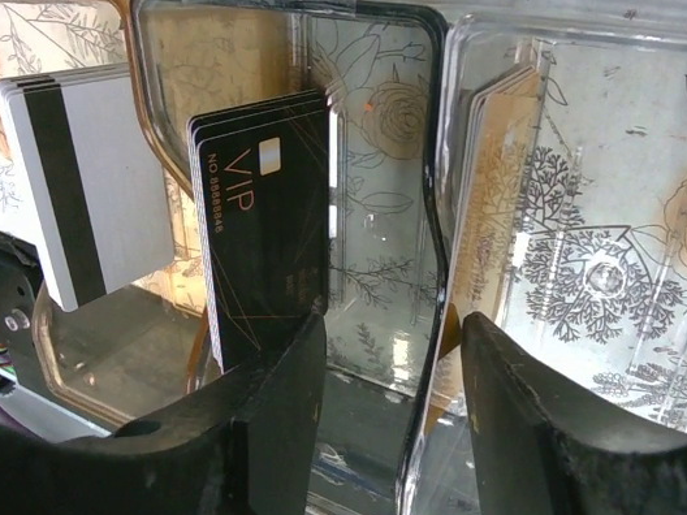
the card holder located at x=672, y=35 camera depth:
0.14 meters
nearer item, the point at x=150, y=30 vs the point at x=128, y=184:
The point at x=150, y=30
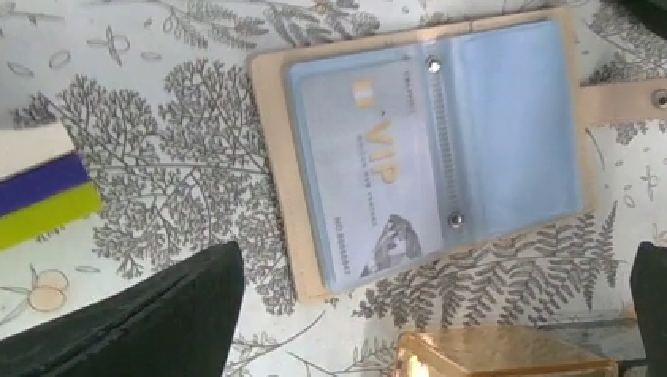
the point at x=0, y=224 camera depth:
0.22 meters
nearer item, the point at x=94, y=338 vs the point at x=539, y=29:
The point at x=94, y=338
